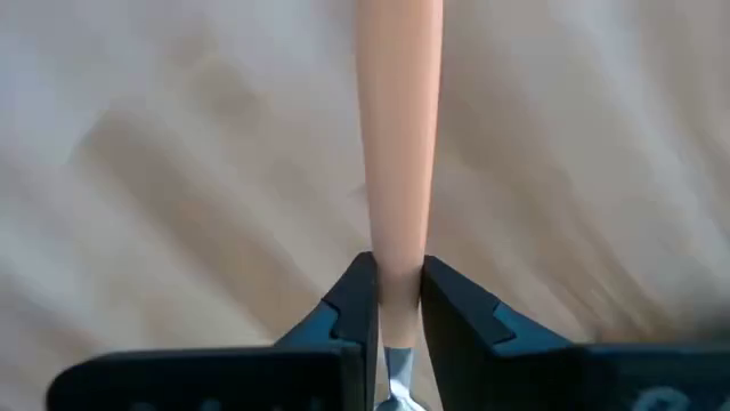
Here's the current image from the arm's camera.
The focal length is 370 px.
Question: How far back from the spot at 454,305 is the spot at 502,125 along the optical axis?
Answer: 3.8 in.

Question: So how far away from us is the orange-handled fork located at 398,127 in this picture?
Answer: 2.8 in.

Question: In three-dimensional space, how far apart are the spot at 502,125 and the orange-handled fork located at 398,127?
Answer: 4.5 in.

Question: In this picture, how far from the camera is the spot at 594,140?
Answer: 6.7 in.

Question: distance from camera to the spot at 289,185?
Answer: 7.1 in.

